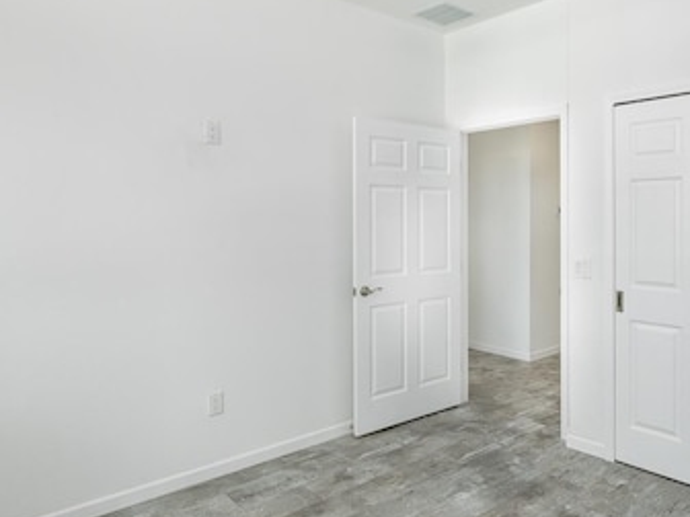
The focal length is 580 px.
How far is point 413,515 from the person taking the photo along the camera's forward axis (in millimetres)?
2920

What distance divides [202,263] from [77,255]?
613mm

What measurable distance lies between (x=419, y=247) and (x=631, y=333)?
162 cm

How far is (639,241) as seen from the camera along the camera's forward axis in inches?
121

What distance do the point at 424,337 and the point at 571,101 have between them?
6.51 ft

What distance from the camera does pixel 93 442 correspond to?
3251mm

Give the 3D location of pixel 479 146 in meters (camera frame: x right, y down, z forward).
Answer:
(1.49, -1.23, 6.08)

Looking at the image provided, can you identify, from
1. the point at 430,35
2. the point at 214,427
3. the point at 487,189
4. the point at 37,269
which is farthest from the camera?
the point at 487,189

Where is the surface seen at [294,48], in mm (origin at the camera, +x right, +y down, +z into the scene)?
(-291, -1356, 3762)

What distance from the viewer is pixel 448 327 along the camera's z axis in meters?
4.40

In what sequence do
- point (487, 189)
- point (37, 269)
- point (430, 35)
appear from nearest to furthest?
point (37, 269) → point (430, 35) → point (487, 189)

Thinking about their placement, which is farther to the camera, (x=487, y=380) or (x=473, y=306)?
(x=473, y=306)

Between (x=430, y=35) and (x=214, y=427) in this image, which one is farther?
(x=430, y=35)

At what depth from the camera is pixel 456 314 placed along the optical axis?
4420mm

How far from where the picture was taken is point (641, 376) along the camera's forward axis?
10.2 ft

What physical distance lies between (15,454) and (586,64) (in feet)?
11.9

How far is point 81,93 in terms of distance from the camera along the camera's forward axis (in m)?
3.12

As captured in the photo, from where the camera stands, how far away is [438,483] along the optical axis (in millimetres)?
3239

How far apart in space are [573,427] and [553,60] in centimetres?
242

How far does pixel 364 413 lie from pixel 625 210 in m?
2.17

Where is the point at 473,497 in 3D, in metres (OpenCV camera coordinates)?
(0.70, 1.26, 3.03)

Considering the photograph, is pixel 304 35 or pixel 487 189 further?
pixel 487 189

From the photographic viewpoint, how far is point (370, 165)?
155 inches
